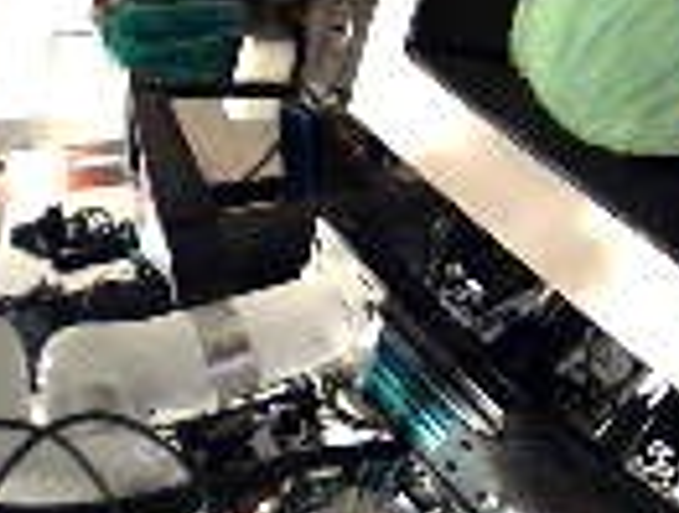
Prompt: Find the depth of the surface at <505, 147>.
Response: 301mm

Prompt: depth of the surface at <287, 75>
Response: 2048mm

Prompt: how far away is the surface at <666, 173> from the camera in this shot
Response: 136mm

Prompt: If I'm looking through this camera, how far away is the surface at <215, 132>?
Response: 2782mm

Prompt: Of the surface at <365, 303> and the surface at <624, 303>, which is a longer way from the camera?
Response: The surface at <365, 303>

